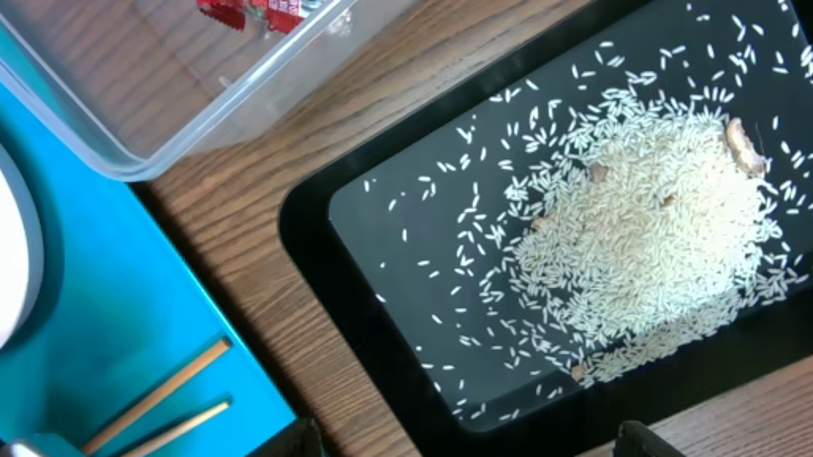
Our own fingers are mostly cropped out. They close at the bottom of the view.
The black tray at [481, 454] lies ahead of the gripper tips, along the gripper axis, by 152 millimeters.
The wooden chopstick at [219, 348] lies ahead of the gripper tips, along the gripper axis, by 185 millimeters.
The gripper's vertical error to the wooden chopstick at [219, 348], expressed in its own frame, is 105 millimeters down.
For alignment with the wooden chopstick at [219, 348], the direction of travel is left.
